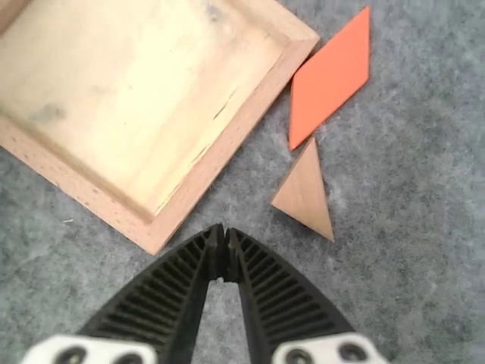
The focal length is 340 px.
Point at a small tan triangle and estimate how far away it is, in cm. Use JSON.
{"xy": [300, 197], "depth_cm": 15.2}
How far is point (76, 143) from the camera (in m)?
0.149
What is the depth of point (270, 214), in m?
0.158
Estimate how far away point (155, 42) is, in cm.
15.4
